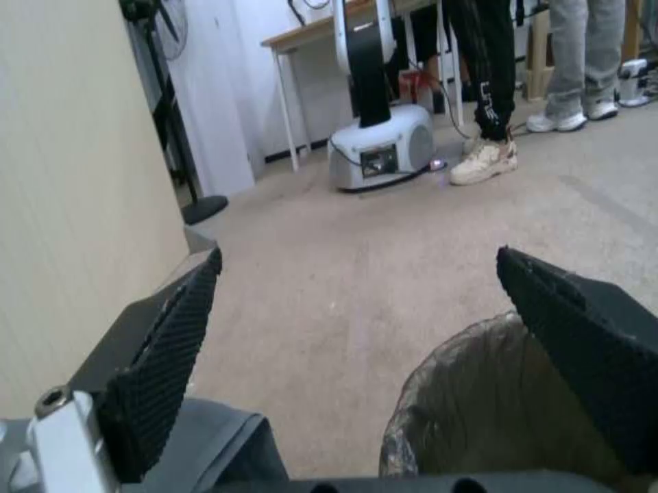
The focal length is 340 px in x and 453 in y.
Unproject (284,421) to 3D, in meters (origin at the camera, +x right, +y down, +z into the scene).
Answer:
(-0.086, 0.255, 0.657)

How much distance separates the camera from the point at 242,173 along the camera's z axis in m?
2.419

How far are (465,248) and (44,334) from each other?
122.3 cm

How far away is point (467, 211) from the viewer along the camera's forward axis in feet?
4.013

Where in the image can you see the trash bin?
[493,403]

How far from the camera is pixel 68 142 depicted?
1.046m

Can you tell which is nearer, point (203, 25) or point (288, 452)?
point (288, 452)

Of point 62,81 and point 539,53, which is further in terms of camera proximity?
point 539,53

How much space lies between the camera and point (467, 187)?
1406 mm

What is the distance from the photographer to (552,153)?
4.831ft

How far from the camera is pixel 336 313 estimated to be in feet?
3.019

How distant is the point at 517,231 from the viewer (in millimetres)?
1029

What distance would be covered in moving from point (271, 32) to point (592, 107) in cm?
225.8

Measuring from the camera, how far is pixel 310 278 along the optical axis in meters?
1.116

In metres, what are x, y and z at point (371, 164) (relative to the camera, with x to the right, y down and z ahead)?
(0.207, -0.305, 1.654)

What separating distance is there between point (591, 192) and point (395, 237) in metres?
0.643

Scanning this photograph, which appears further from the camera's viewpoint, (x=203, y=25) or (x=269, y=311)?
(x=203, y=25)

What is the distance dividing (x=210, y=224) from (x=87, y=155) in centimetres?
88.9
